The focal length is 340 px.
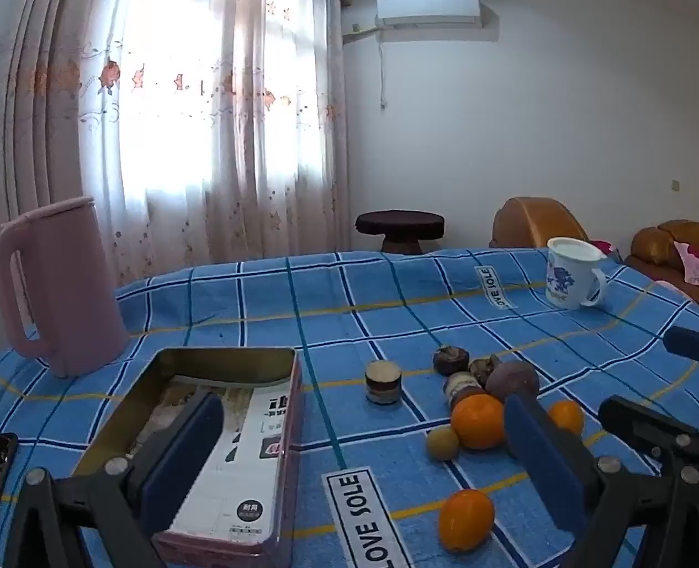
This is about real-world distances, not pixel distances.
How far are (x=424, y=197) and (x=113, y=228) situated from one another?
7.212 feet

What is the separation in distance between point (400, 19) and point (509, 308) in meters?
2.597

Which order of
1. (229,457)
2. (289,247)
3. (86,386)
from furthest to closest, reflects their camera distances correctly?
(289,247)
(86,386)
(229,457)

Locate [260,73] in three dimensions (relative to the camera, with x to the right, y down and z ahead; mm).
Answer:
(-457, -1073, 1432)

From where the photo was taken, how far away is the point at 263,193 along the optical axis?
5.452 ft

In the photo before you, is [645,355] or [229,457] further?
[645,355]

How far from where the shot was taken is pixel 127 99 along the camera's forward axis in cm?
82.5

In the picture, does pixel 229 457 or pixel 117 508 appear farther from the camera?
pixel 229 457

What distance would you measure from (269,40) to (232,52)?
447 millimetres

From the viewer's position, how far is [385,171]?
2576 millimetres

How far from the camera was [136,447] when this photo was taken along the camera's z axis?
0.732ft

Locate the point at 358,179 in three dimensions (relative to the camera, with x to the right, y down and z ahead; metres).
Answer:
(0.070, -0.845, 2.645)

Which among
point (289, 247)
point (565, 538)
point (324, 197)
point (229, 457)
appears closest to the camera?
point (565, 538)

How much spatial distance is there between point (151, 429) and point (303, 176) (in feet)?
6.691

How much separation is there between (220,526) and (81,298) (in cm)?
32.2

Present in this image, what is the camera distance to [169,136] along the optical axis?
1071 millimetres

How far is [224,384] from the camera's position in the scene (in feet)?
1.036

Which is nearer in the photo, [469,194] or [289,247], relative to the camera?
[289,247]

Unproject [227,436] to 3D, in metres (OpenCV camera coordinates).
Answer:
(-0.104, 0.128, 0.251)

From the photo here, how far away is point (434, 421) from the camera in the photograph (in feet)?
0.874

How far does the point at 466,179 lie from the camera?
7.873ft

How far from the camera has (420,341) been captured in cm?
39.5

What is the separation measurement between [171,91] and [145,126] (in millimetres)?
191
